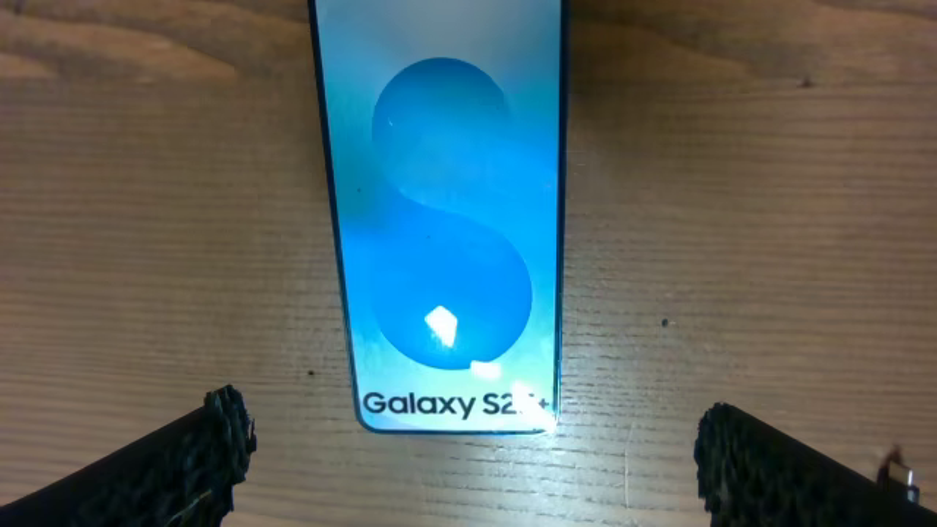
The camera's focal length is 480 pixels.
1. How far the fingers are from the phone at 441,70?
The phone at 441,70 sits 0.101 metres from the gripper's fingertips.
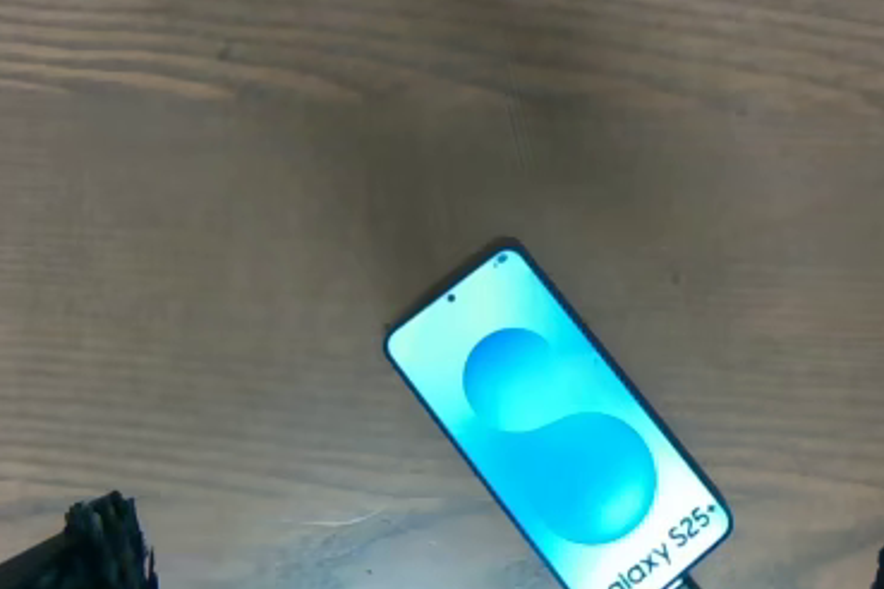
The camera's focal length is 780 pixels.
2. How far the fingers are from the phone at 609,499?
The phone at 609,499 sits 0.243 metres from the gripper's fingertips.
